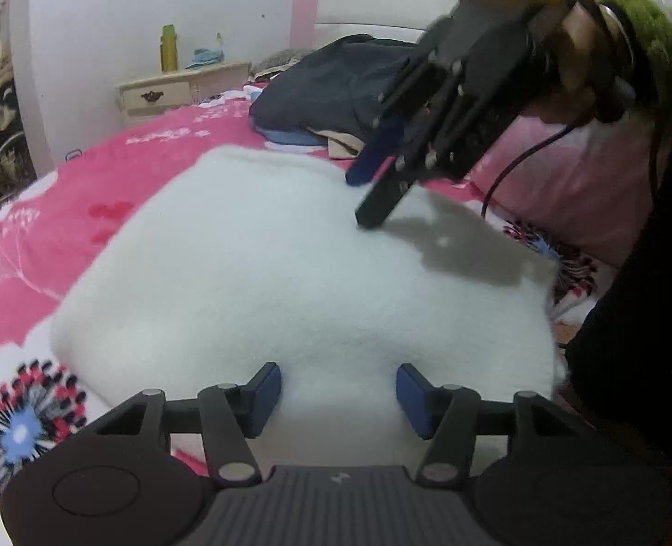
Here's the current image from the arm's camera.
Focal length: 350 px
Work out which of the surface at (183, 238) and the surface at (89, 236) is closer to the camera.
the surface at (183, 238)

Work out which of the surface at (359, 413) and the surface at (104, 212) is closer to the camera.
the surface at (359, 413)

Work out how far the surface at (359, 413) is from the surface at (279, 111).
0.523 meters

Can you tell how far the surface at (439, 247) is from the camera?
0.196 meters

Quick sanity check: the surface at (279, 111) more than 0.2 meters out from the camera? True or false?
true

Distance of the surface at (415, 351) from the lens?
0.156 meters

How long would a straight line from the surface at (89, 236) to the surface at (104, 212) be?
0.056 meters

